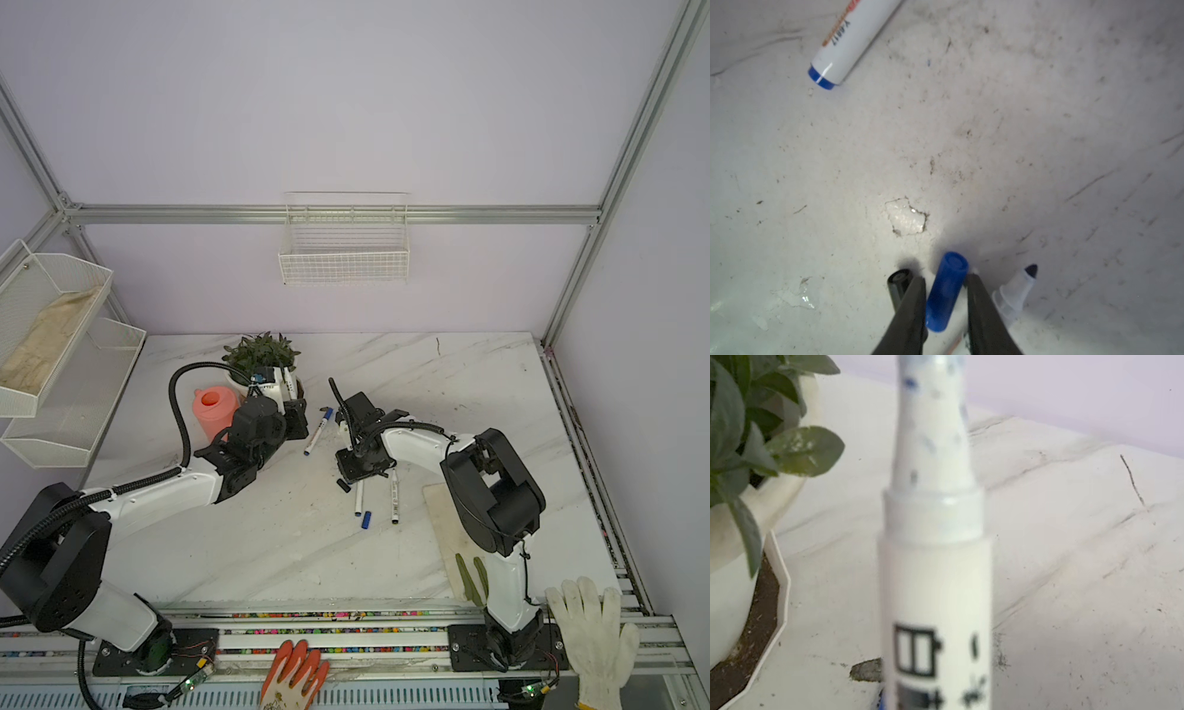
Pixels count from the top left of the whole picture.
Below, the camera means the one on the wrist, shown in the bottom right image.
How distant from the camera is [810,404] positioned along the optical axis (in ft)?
0.569

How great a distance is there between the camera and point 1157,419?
21.11 inches

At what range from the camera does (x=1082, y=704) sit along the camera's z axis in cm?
31.8

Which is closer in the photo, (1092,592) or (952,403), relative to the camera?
(952,403)

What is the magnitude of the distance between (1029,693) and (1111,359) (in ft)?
1.064

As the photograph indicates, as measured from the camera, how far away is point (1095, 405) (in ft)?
1.659

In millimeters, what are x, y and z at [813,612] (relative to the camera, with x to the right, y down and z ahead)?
(-82, 46, 282)

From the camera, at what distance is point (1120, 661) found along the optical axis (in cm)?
35.5

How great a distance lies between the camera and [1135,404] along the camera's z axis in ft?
1.690

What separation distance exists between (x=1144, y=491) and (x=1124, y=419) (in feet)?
0.266

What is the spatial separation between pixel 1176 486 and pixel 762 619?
477 mm

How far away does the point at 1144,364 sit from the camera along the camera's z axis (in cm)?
47.8

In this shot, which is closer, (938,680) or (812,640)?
(938,680)

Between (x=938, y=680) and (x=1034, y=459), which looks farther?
(x=1034, y=459)

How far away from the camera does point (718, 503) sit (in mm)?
130

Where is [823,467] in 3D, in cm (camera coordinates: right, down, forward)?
(-3.5, -1.7, 13.1)
